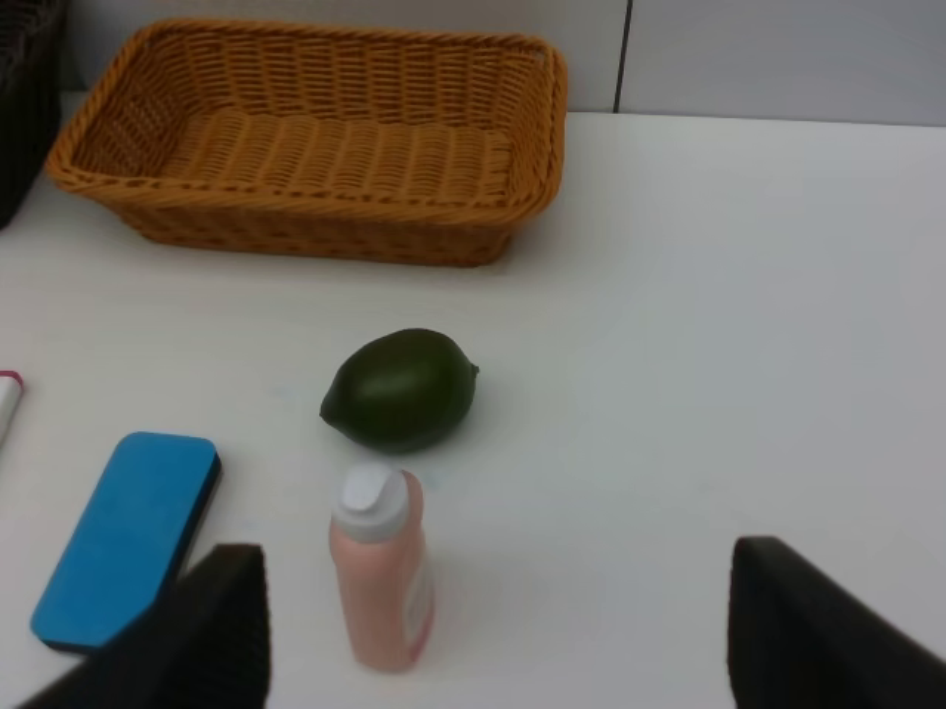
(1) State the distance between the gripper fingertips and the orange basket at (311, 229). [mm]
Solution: It's 410 millimetres.
